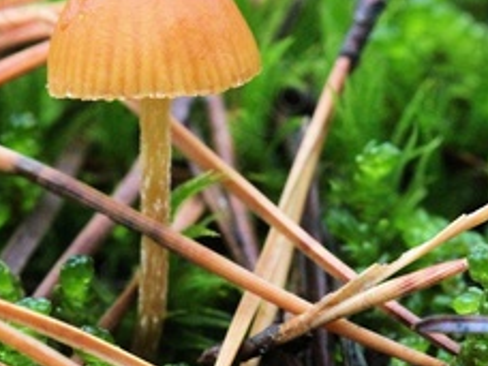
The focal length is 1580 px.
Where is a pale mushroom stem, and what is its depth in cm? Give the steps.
Position in the image: (157, 212)
Endpoints: (148, 356), (157, 99)
Apparent size = sqrt((157 - 148)^2 + (356 - 99)^2) = 257 px
Actual size ≈ 2.0 cm
Depth = focal length * actual size / apparent size = 1580 * 2.0 / 257 = 12.3 cm
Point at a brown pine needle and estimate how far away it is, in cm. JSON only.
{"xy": [174, 240], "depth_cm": 12.2}
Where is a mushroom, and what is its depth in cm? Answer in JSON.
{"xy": [155, 67], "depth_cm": 11.1}
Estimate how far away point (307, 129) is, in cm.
13.6
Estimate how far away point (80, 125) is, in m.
0.141
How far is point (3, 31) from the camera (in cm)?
14.6
